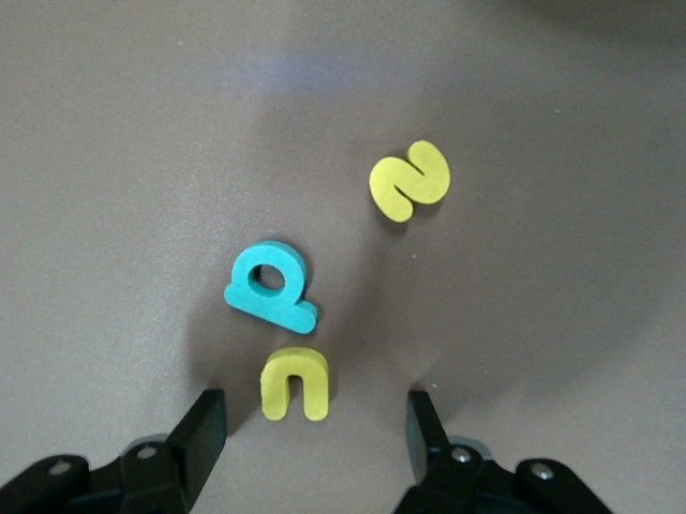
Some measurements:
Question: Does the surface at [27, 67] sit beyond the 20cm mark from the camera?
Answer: No.

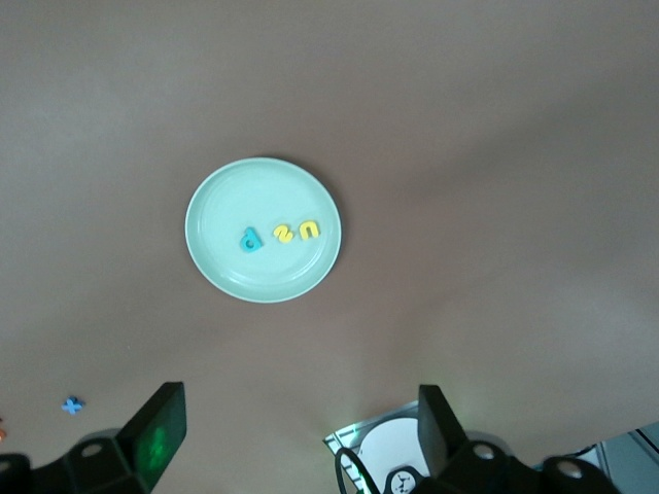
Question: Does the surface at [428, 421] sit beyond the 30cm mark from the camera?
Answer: No.

